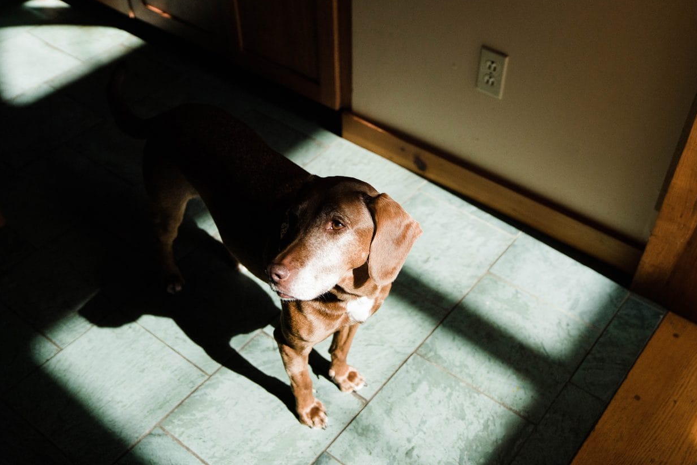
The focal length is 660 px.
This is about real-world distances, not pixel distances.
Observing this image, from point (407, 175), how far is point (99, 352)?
57.9 inches

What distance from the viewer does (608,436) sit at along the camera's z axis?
2077mm

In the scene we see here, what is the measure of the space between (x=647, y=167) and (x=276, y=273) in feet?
4.72

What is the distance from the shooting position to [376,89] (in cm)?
288

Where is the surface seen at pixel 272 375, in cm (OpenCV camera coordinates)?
(-26, 48, 223)

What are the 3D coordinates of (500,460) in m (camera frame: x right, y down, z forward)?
(0.47, 0.70, 2.02)

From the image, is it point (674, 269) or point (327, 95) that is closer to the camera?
point (674, 269)

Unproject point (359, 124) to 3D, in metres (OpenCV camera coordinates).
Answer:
(0.05, -0.49, 3.00)

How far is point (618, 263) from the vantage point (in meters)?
2.51

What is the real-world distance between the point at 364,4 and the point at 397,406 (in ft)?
5.16

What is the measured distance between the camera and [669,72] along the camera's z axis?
2020mm

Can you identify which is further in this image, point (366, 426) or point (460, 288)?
point (460, 288)

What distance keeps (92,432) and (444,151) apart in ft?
5.68

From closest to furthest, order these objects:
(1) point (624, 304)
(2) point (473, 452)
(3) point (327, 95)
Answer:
(2) point (473, 452) < (1) point (624, 304) < (3) point (327, 95)

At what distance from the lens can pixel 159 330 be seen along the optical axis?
7.73ft

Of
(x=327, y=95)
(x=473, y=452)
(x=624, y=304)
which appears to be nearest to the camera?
(x=473, y=452)

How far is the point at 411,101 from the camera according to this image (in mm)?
2774

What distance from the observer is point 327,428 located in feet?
6.85

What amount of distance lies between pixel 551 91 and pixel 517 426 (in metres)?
1.15

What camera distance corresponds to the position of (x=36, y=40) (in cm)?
365

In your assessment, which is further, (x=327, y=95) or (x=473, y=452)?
(x=327, y=95)

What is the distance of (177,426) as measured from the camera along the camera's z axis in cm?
209

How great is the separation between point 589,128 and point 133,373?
1786 mm
